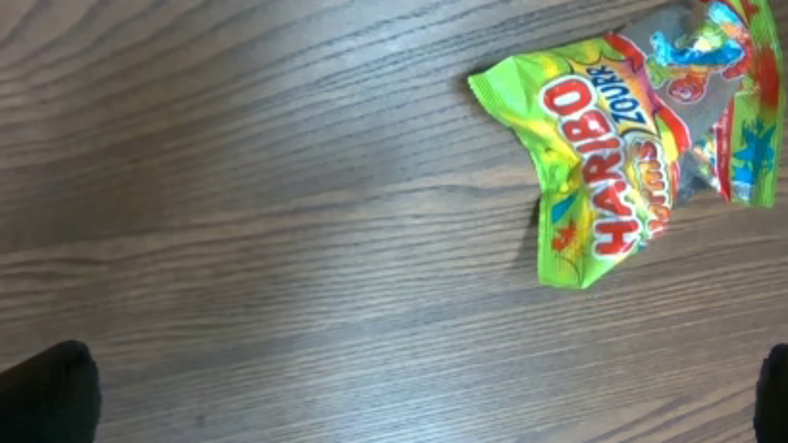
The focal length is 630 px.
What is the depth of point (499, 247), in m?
0.353
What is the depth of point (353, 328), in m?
0.343
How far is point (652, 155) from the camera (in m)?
0.329
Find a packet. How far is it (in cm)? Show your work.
Location: (636, 106)
Opposite edges: (538, 175), (779, 68)
Apparent size = √((779 - 538)² + (175 - 68)²) = 264 px
Actual size ≈ 14.6 cm
Depth = focal length × actual size / apparent size = 630 × 14.6 / 264 = 34.8 cm
